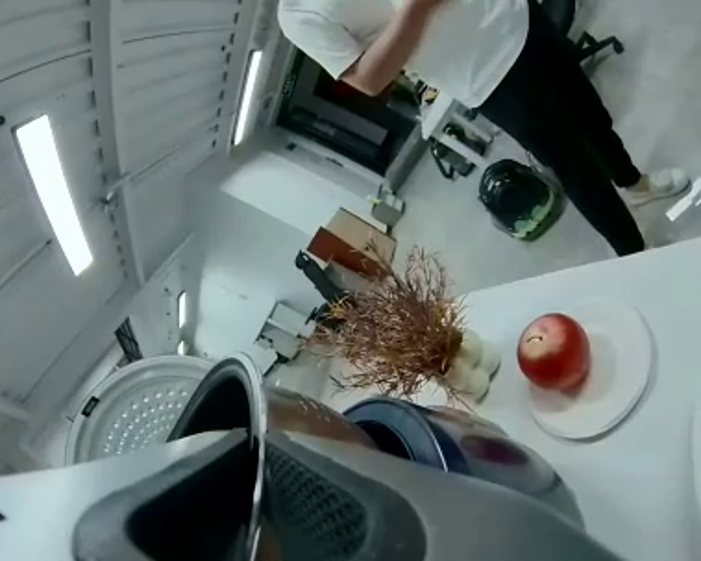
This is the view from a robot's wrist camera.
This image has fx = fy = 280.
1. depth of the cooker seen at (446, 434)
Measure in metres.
Around 0.17 metres
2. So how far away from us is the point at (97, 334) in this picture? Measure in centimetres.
Around 218 centimetres
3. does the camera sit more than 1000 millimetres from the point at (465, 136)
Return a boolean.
True
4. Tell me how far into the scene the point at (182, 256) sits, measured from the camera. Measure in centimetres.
Around 399 centimetres
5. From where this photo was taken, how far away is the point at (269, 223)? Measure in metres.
Around 3.34 metres
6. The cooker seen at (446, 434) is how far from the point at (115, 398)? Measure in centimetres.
Around 36 centimetres
